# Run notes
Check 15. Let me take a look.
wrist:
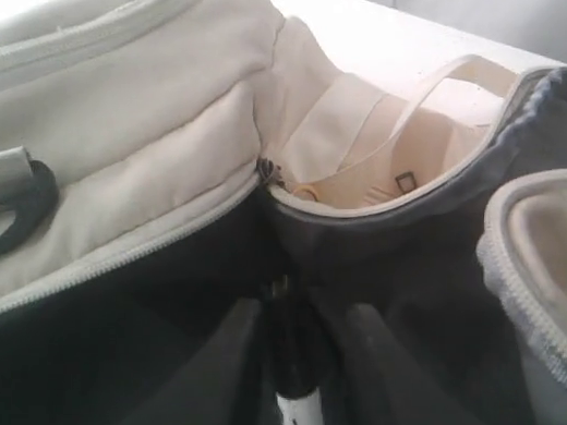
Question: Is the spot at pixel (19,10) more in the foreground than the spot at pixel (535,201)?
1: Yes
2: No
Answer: 2

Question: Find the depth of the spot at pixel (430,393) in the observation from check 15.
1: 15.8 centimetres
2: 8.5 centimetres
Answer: 2

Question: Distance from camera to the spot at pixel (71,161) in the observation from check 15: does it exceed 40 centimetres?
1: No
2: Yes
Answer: 1

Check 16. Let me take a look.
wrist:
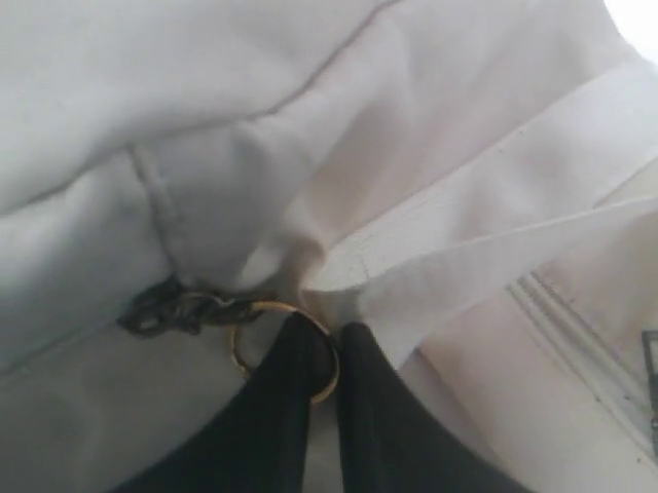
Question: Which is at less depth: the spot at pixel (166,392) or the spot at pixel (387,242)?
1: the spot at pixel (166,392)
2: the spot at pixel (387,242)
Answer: 1

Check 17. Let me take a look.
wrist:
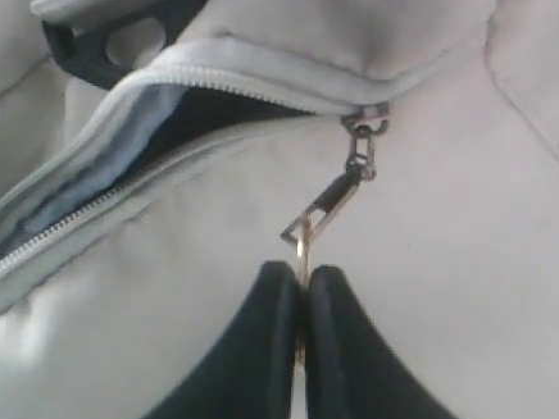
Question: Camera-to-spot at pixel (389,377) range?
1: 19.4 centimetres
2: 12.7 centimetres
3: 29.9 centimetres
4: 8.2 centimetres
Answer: 4

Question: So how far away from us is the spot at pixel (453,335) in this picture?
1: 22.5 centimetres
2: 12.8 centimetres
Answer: 1

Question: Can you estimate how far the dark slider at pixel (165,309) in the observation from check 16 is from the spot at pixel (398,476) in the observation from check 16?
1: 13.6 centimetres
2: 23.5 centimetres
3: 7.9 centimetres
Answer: 3

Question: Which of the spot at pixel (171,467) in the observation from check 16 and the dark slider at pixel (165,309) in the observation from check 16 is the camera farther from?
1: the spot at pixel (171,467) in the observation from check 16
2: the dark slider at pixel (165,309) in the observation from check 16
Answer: 2

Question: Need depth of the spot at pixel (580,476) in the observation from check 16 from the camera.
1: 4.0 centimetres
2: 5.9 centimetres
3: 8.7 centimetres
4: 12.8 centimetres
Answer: 4

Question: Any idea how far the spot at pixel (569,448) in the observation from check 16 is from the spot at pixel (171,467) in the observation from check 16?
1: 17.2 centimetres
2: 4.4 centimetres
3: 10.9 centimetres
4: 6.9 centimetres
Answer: 3

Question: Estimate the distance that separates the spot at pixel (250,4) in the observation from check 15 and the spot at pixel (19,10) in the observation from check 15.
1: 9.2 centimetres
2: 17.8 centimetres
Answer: 1

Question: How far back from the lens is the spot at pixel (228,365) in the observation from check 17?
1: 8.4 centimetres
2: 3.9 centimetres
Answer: 1

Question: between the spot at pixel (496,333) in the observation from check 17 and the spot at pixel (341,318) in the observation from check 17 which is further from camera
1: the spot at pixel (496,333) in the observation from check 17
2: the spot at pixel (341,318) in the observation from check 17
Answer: 1

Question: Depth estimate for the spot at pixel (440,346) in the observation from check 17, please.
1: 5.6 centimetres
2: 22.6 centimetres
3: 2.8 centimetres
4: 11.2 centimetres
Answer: 2

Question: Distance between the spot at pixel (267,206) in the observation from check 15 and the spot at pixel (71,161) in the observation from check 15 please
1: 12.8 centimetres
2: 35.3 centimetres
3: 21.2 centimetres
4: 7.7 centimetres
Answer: 4

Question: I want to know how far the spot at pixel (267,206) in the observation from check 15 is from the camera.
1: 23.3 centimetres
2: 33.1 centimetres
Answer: 1

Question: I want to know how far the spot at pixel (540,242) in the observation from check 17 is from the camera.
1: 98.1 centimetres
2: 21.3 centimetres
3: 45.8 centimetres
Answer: 2

